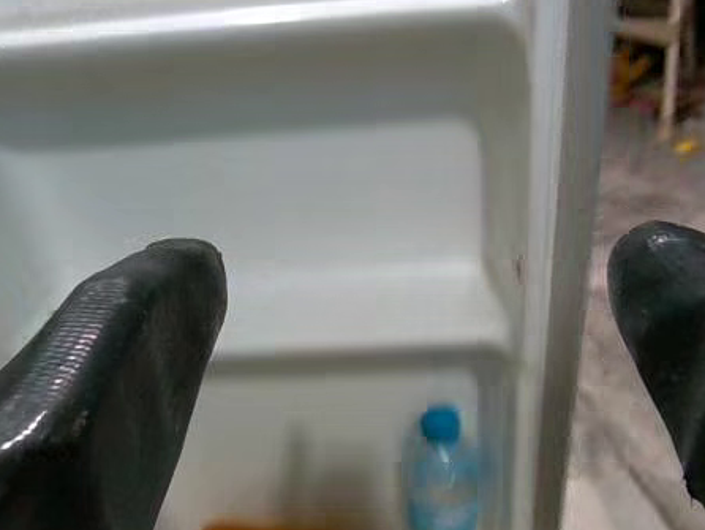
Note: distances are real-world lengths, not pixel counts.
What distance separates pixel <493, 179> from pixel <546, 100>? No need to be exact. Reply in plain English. The vector from pixel <493, 179> to pixel <546, 100> has a length of 9 cm.
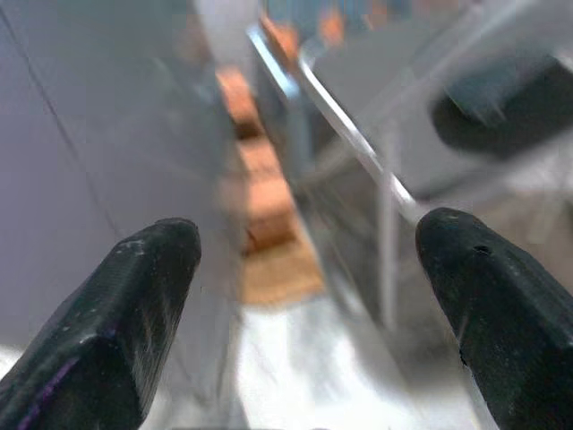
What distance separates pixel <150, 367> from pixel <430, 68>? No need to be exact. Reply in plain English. The vector from pixel <150, 367> to pixel <430, 68> has a length of 32 cm.
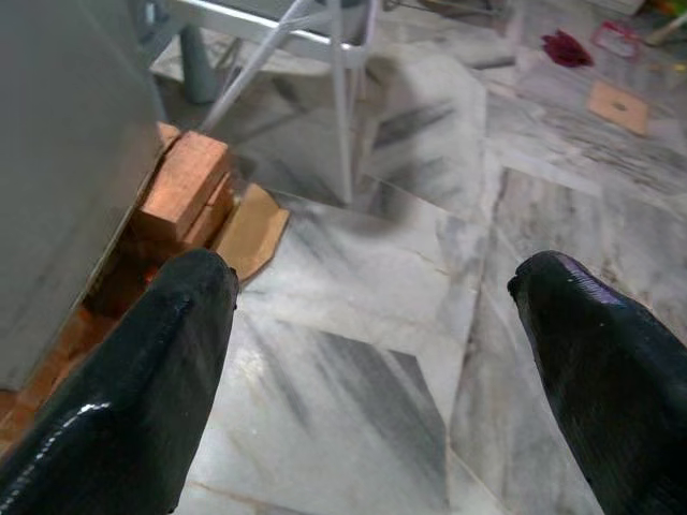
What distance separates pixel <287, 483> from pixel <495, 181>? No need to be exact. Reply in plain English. The vector from pixel <287, 483> to pixel <495, 181> has a length of 92 cm.
